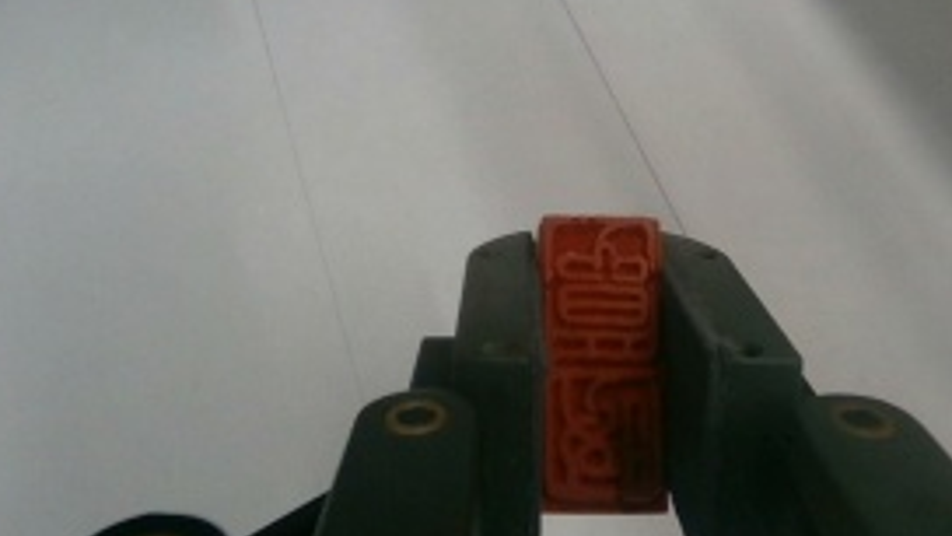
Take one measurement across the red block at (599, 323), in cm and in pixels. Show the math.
Actual size ≈ 3.7 cm
Opposite edges: (597, 217), (605, 512)
Size in pixels = sqrt((605 - 597)^2 + (512 - 217)^2) = 295 px
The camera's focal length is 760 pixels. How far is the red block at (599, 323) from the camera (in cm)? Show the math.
Depth = focal length * actual size / size in pixels = 760 * 3.7 / 295 = 9.5 cm
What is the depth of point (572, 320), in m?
0.095
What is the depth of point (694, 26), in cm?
24.1
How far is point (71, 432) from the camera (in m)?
0.171
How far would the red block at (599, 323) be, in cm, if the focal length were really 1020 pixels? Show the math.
Depth = focal length * actual size / size in pixels = 1020 * 3.7 / 295 = 12.8 cm
